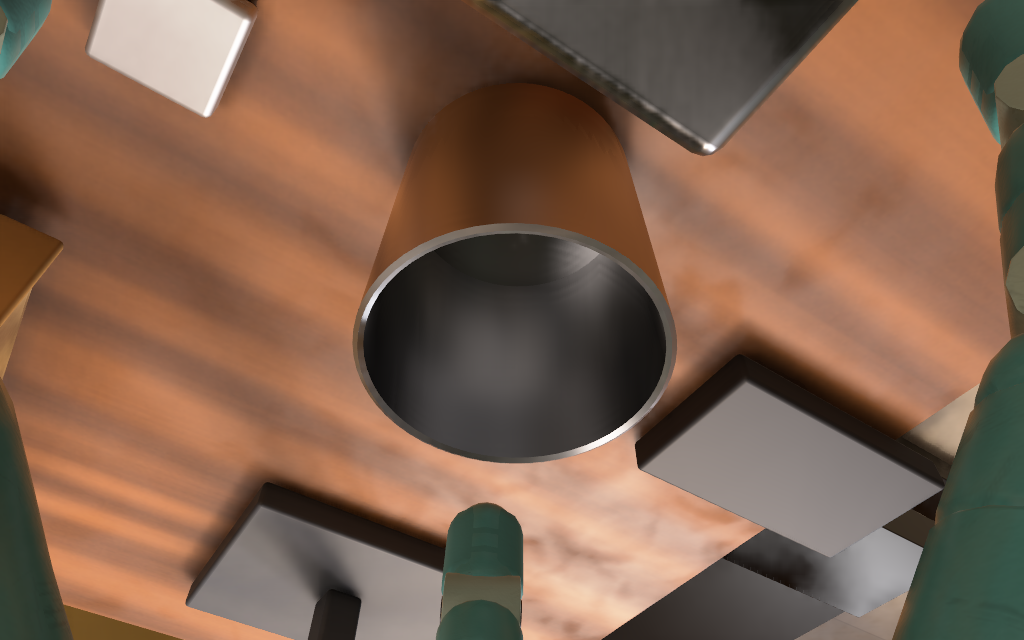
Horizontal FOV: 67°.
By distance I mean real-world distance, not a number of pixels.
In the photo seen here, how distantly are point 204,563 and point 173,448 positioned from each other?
0.077m

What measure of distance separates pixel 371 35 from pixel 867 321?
17.4 cm

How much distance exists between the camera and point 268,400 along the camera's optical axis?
0.277 meters

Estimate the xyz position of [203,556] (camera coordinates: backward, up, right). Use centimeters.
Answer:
(-34.1, -10.4, -13.5)

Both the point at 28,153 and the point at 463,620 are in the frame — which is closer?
the point at 463,620

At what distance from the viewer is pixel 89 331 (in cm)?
25.7

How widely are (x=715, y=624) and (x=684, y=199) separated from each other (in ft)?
5.859

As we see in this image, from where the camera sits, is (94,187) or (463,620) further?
(94,187)

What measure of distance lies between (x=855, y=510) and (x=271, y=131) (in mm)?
243

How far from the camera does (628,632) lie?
1.823 meters

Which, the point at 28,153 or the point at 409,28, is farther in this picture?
the point at 28,153

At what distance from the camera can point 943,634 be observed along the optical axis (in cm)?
5.4

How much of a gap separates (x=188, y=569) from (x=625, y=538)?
19.4cm

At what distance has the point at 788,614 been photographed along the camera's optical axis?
176.1cm

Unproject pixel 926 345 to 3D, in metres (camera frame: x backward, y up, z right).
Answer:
(-0.256, -0.008, 0.136)

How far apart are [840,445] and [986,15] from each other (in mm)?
191

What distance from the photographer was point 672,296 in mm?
244

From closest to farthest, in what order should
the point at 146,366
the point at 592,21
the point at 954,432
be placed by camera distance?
the point at 592,21 < the point at 146,366 < the point at 954,432

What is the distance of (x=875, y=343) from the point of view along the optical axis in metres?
0.255

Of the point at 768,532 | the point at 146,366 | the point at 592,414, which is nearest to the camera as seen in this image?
the point at 592,414

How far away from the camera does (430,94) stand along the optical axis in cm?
20.3

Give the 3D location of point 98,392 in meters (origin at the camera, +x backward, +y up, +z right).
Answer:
(-0.276, -0.026, -0.147)

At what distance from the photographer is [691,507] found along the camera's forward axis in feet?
1.027
